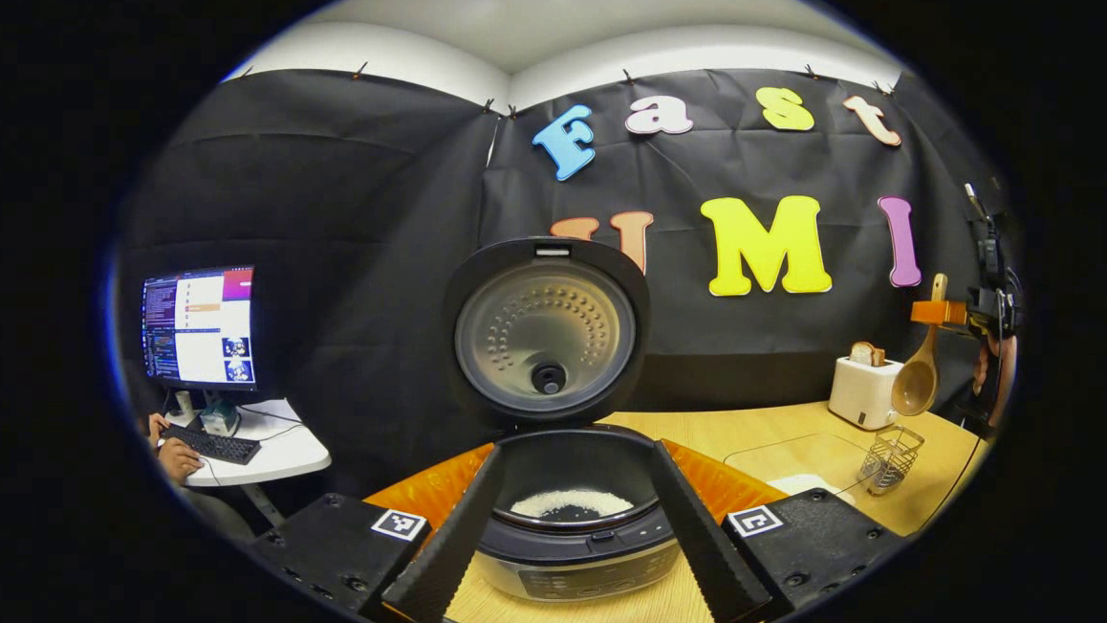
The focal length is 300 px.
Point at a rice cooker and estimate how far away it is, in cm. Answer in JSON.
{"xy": [574, 537], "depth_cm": 16.1}
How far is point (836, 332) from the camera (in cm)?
55.5
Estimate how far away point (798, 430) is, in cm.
50.4
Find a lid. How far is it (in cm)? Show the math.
Location: (546, 331)
Opposite edges: (441, 333), (648, 330)
Size in the image = sqrt((648 - 441)**2 + (333 - 330)**2) = 207 px
True size ~ 21.6 cm
Depth = focal length * true size / size in the image = 300 * 21.6 / 207 = 31.3 cm
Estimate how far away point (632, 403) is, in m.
0.806
